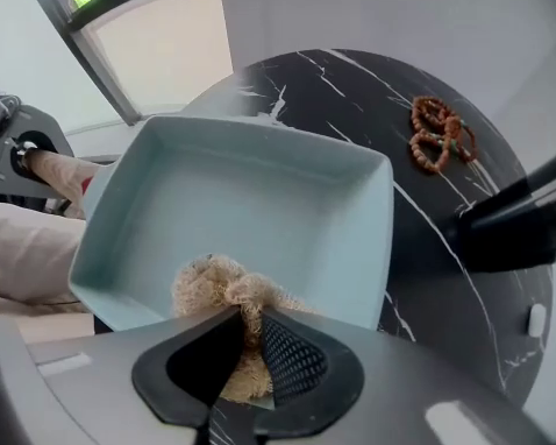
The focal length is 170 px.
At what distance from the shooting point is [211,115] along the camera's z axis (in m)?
0.163

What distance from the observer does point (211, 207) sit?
0.129 m

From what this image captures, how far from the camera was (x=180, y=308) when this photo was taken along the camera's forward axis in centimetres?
9.9

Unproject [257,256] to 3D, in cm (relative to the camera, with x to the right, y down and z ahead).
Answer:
(-1.4, 2.4, 12.1)

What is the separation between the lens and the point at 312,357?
0.209 ft

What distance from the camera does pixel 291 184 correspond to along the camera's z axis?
139mm

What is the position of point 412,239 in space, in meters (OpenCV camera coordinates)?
(0.113, 0.014, 0.133)

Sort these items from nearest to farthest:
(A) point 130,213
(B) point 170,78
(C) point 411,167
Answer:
(A) point 130,213 < (C) point 411,167 < (B) point 170,78

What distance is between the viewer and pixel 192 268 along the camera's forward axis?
0.358 feet

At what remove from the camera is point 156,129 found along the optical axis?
122 mm

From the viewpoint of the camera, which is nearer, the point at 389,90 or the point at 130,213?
the point at 130,213

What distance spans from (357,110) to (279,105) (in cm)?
8.9

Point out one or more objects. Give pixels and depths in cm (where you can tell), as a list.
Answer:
- brown bead string [441, 134]
- pale blue square pan [259, 206]: 13.2 cm

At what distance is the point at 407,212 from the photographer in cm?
14.0

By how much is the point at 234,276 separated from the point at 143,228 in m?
0.087

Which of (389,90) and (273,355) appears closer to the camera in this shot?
(273,355)

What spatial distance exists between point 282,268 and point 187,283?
2.58 inches

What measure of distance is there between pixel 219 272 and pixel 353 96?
241mm
